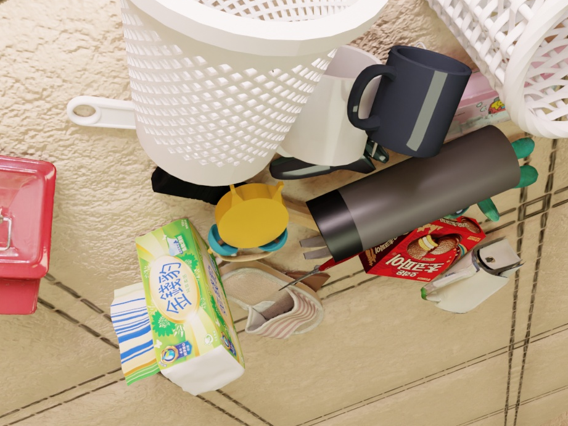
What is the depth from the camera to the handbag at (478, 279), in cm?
96.0
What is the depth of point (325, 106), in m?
0.521
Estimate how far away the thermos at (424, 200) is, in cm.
68.4
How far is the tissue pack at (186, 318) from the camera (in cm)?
70.6
